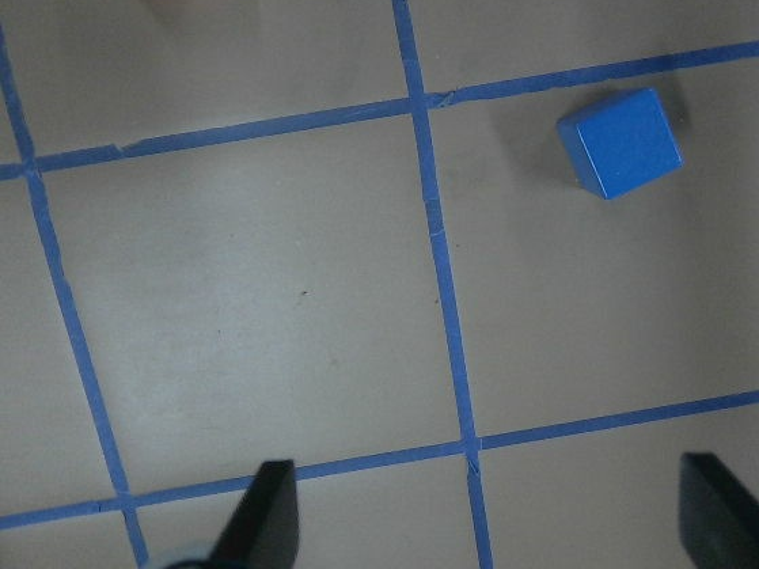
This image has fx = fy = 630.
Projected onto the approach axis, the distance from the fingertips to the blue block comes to 21 cm.
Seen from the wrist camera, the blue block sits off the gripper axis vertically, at 9 cm up.
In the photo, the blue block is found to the right of the gripper.
